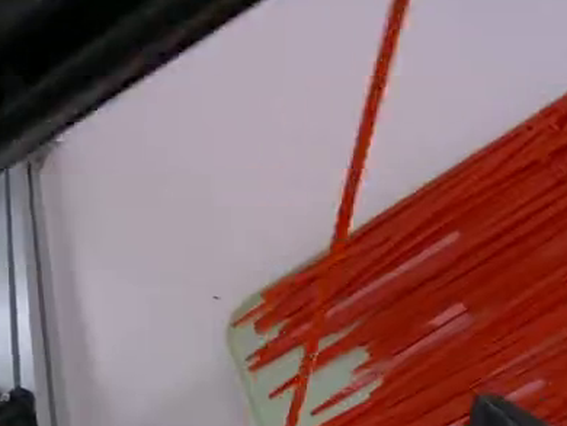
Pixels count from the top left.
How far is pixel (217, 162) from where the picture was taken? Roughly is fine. 58 cm
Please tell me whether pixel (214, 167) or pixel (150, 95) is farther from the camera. pixel (150, 95)
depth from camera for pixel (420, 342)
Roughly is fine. 39 cm
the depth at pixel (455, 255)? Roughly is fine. 41 cm
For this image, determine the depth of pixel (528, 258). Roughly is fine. 39 cm
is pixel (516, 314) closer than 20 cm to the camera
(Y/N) N
